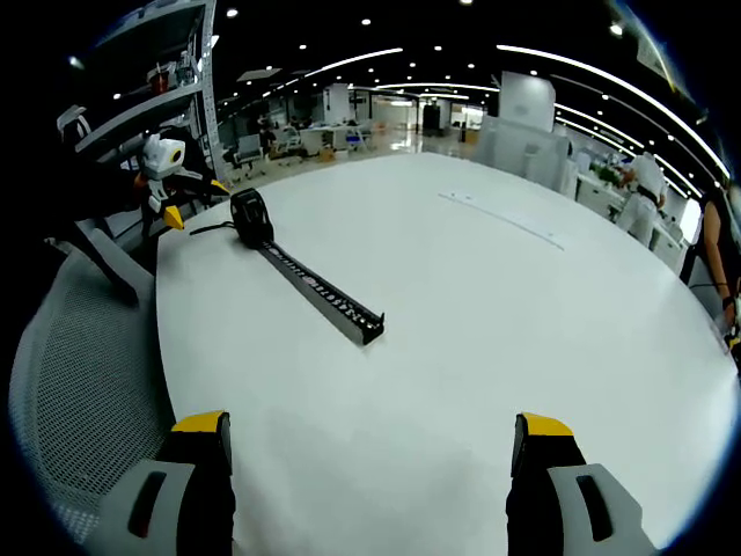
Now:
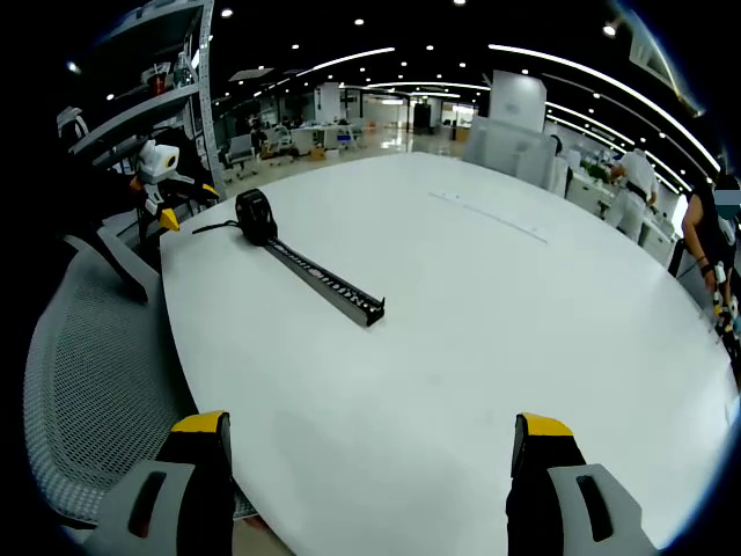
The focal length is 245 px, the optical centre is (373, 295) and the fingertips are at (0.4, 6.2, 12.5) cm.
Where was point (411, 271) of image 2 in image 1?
[415, 280]
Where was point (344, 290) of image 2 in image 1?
[339, 301]
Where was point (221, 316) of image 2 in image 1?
[210, 325]
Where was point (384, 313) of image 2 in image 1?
[383, 330]
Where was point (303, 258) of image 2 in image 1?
[298, 264]
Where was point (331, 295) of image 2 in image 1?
[325, 307]
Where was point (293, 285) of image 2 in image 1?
[286, 293]
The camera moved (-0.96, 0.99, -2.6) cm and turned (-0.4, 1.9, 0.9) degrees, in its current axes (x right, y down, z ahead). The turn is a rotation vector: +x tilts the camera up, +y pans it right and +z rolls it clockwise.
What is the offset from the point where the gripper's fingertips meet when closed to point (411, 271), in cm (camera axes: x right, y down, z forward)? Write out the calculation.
Same point in image 1: (415, 280)
Lens distortion: small
With the camera's turn undone = (415, 280) rotated by (0.4, -1.9, -0.9) degrees = (406, 278)
Parallax in y = 278 - 271 = 7 px, too small to triangulate
Depth by eye: about 31.2 cm
Right of the camera = (x - centre x) * depth / focal length = (411 - 373) * 31.2 / 245 = 4.8 cm
Down from the camera = (y - centre y) * depth / focal length = (271 - 295) * 31.2 / 245 = -3.1 cm
Offset = (right, down, depth) - fingertips = (4.8, -3.1, 31.2) - (0.4, 6.2, 12.5) = (4.4, -9.3, 18.7) cm
Would the fingertips close on that exact spot? no
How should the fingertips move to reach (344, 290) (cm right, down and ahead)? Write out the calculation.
Same point in image 1: (339, 301)
Lens distortion: small
With the camera's turn undone = (339, 301) rotated by (0.4, -1.9, -0.9) degrees = (331, 300)
Parallax in x = 331 - 344 = -13 px
Pixels from centre = 331 - 373 = -42 px
Depth = (focal length * move right - pixels from centre * move ahead) / parallax = (245 * (-0.96) - (-42) * (-2.6)) / (-13) = (-235.2 - 109.2) / (-13) = -344.4 / (-13) = 26.5 cm
Right of the camera = (x - centre x) * depth / focal length = (344 - 373) * 26.5 / 245 = -3.1 cm
Down from the camera = (y - centre y) * depth / focal length = (290 - 295) * 26.5 / 245 = -0.5 cm
Offset = (right, down, depth) - fingertips = (-3.1, -0.5, 26.5) - (0.4, 6.2, 12.5) = (-3.5, -6.7, 14.0) cm
Would the fingertips close on that exact spot? no
